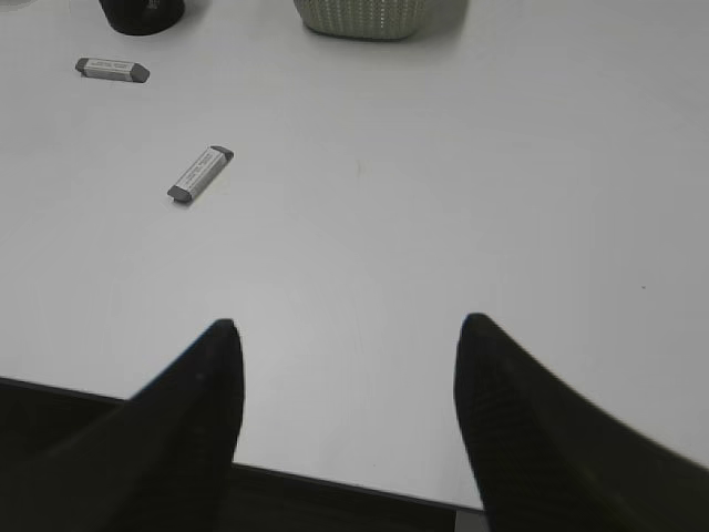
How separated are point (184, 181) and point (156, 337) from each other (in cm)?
12.5

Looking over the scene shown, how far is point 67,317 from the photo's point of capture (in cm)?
37.2

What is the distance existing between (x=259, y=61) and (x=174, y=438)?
0.48 m

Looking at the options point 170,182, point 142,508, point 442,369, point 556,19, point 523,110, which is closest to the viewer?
point 142,508

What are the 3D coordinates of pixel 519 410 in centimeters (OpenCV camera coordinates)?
(2.5, 2.6, 8.5)

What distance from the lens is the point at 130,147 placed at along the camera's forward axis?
45.5 cm

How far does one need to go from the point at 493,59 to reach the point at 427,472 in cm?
36.7

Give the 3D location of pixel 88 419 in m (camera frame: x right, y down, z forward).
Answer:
(-0.164, 0.106, 0.334)

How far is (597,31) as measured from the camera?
0.52 meters

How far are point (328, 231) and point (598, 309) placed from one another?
0.639ft

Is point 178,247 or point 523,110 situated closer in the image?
point 178,247

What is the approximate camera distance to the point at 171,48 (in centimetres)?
52.5

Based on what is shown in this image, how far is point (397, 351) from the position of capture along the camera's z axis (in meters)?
0.35

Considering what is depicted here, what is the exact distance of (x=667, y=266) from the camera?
1.257ft

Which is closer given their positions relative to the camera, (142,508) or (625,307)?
(142,508)

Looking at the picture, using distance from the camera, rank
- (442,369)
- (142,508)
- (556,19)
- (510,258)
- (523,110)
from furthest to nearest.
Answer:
(556,19) > (523,110) > (510,258) > (442,369) > (142,508)

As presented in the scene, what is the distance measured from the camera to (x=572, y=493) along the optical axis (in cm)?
6.5

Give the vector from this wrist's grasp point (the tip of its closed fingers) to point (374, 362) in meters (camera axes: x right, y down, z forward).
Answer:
(0.013, 0.050, 0.228)

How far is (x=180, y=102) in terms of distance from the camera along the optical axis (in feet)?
1.59

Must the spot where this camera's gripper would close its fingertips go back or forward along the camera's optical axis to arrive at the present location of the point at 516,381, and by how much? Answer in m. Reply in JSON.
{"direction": "back", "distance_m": 0.031}

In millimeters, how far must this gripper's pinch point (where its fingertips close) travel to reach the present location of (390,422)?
224

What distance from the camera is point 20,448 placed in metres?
0.33

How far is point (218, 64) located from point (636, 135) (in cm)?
37.2

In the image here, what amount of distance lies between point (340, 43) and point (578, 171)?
251 millimetres

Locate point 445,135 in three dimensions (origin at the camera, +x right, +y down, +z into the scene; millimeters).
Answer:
(74, -92, 454)

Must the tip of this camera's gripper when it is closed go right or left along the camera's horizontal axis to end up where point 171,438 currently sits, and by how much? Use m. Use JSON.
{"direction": "left", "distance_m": 0.025}
